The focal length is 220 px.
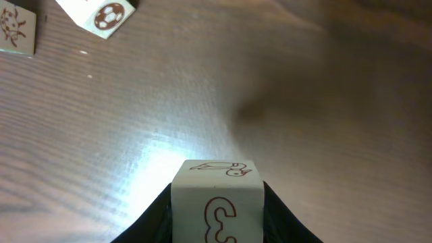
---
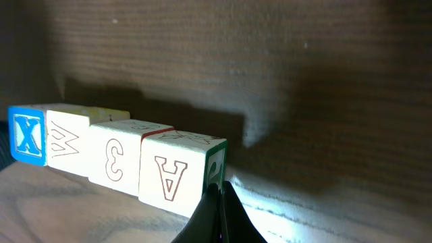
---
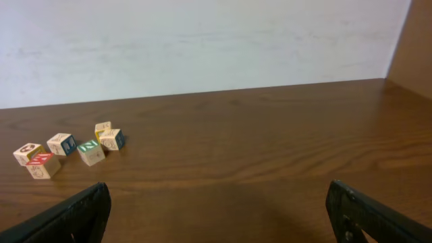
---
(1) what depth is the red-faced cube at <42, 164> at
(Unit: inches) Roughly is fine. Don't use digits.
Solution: thirteen inches
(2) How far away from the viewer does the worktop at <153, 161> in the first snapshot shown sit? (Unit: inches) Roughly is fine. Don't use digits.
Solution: six inches
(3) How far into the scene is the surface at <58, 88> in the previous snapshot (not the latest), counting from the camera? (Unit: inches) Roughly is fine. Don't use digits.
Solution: six inches
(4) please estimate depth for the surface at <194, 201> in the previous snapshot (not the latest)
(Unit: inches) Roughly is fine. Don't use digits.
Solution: three inches
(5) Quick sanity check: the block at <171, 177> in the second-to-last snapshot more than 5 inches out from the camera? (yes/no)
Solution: no
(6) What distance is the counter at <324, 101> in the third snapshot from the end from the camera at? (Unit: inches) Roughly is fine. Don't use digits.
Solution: six inches
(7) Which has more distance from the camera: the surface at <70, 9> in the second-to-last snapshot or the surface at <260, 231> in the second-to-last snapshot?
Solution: the surface at <70, 9> in the second-to-last snapshot
